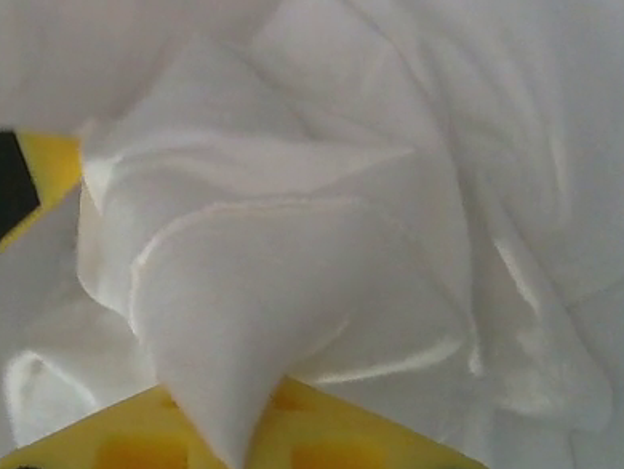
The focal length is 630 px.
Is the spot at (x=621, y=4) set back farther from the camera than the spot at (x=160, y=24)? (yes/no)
No
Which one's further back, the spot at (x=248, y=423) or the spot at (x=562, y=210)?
The spot at (x=562, y=210)
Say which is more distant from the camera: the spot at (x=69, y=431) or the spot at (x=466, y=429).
The spot at (x=466, y=429)
